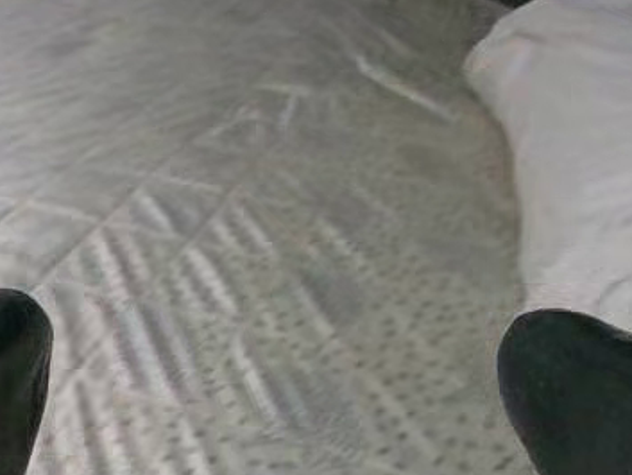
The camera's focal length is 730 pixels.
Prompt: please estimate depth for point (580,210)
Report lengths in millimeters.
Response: 585 millimeters.

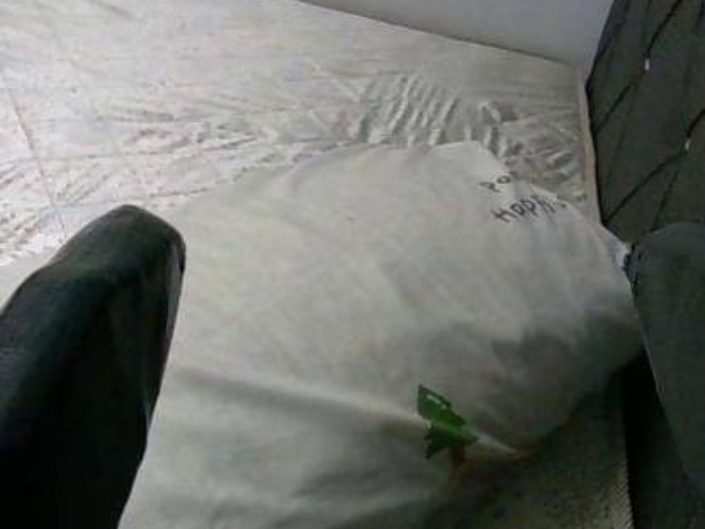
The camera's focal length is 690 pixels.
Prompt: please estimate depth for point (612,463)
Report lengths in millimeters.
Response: 549 millimeters.

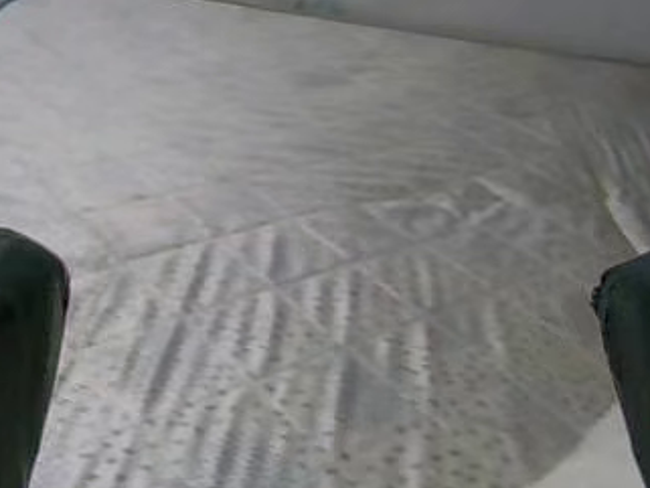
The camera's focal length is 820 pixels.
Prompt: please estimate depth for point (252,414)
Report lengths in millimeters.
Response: 611 millimeters.

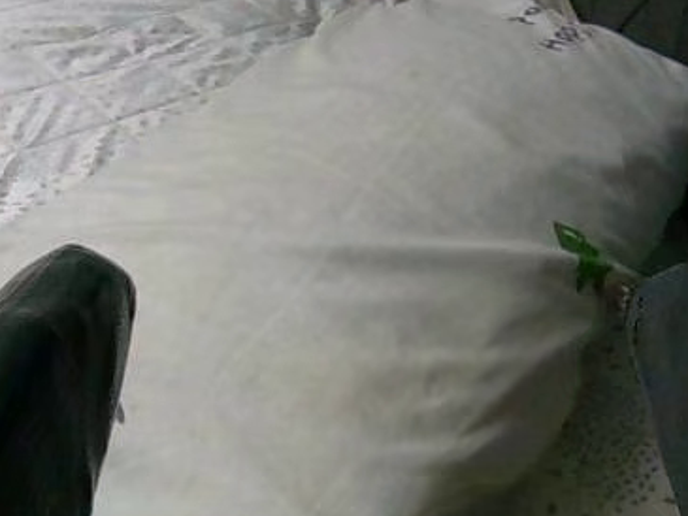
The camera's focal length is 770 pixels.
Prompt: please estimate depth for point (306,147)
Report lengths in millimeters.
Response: 434 millimeters.

